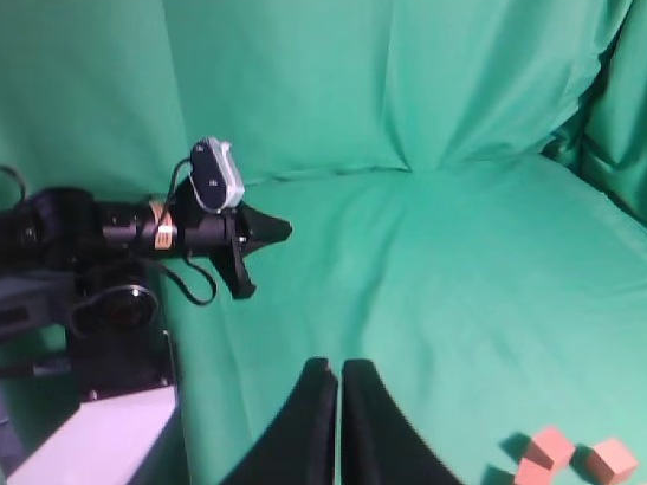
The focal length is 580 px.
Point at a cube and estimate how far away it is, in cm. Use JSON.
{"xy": [613, 464], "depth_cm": 54.7}
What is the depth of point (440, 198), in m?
0.989
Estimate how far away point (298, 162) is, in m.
0.975
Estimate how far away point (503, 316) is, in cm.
75.0
